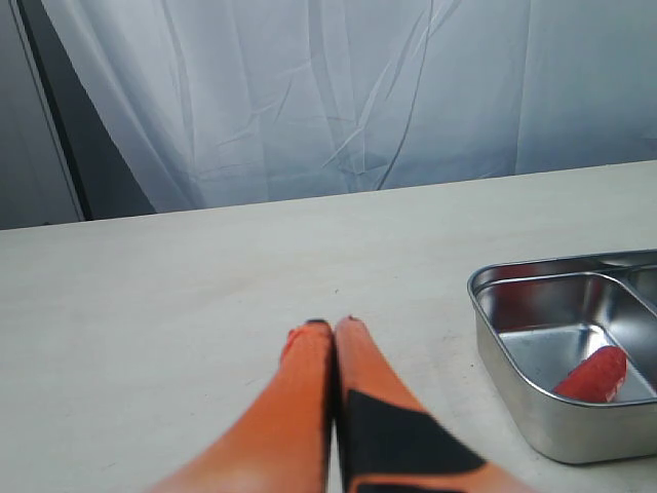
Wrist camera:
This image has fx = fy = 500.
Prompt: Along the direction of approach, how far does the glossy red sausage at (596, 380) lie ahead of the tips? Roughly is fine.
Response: Roughly 7 inches.

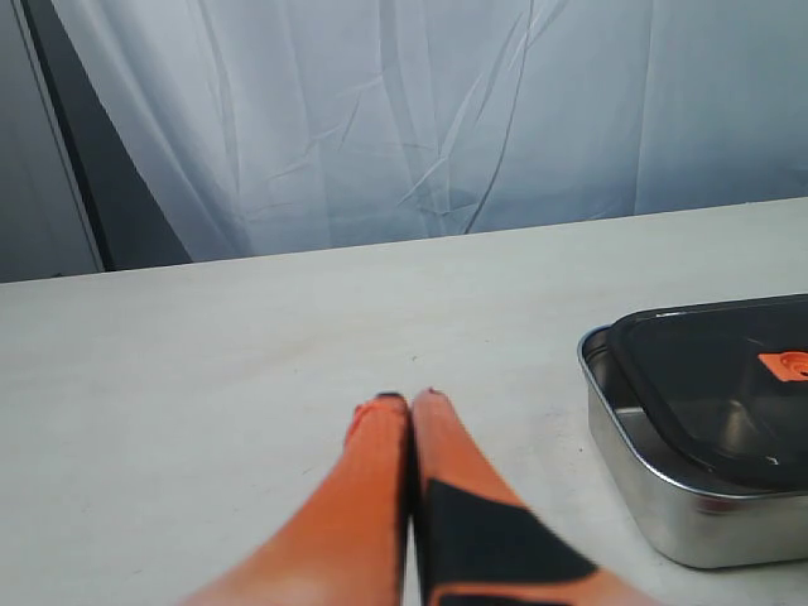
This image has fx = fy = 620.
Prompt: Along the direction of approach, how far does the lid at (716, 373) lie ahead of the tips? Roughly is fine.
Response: Roughly 10 inches.

